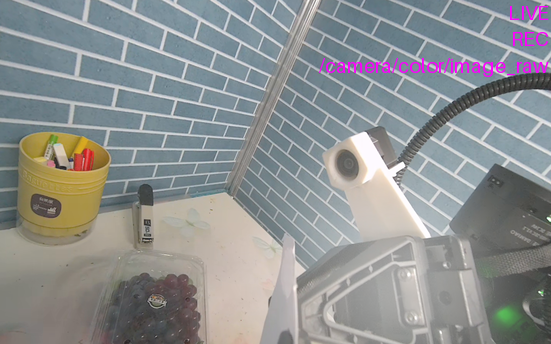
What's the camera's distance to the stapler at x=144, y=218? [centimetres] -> 56.6
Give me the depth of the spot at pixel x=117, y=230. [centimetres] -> 56.5
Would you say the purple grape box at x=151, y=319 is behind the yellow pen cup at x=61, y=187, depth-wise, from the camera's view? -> no
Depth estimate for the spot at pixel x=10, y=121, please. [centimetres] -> 43.3
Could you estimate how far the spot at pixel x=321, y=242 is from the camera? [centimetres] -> 77.0
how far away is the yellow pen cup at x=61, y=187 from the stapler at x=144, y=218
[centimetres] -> 16.2
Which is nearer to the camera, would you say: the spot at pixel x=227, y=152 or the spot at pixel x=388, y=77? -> spot at pixel x=388, y=77
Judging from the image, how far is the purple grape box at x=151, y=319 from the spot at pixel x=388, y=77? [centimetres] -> 68.8
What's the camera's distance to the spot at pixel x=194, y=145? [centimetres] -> 73.2
